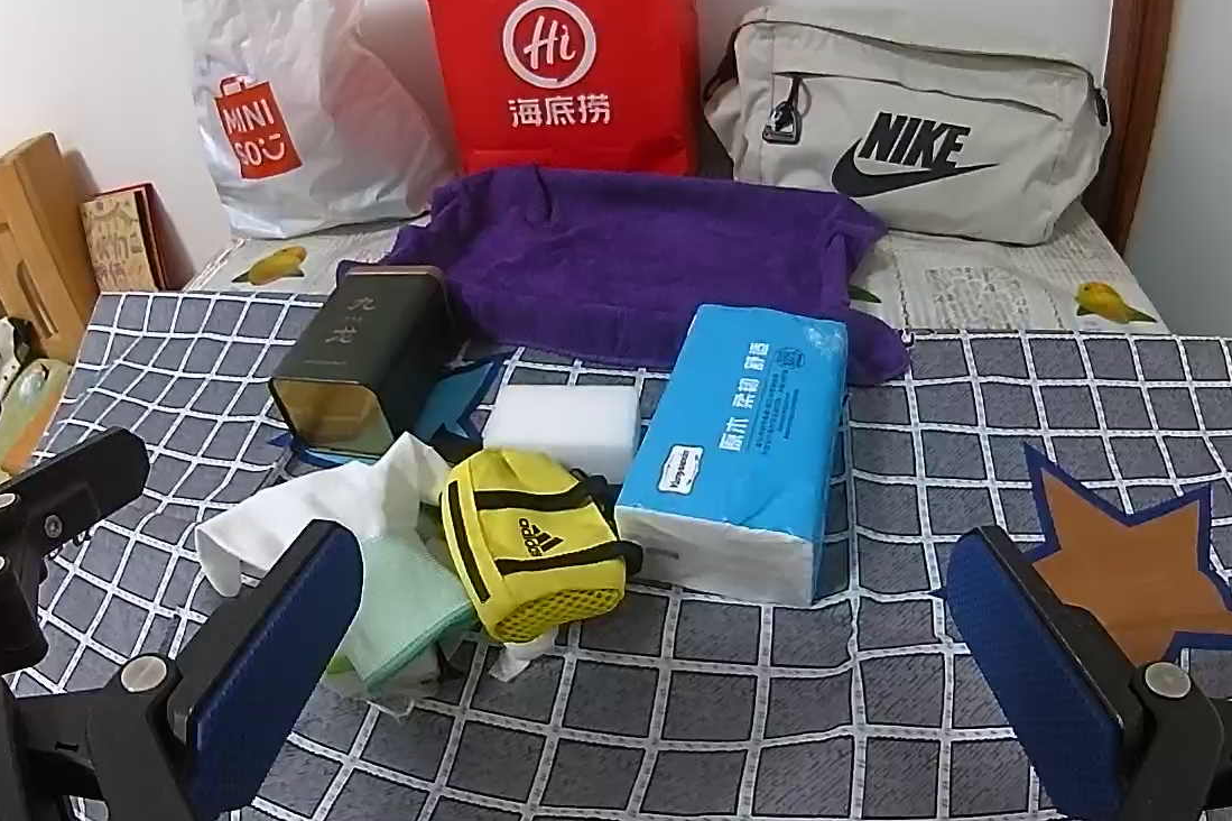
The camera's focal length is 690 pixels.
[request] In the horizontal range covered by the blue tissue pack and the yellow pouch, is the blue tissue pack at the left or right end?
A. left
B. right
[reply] B.
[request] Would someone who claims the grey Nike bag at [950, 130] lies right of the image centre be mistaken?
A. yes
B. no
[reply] B.
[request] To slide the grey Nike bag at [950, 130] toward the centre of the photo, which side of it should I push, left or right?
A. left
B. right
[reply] B.
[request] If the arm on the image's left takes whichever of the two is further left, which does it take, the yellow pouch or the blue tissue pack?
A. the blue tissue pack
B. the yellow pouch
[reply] B.
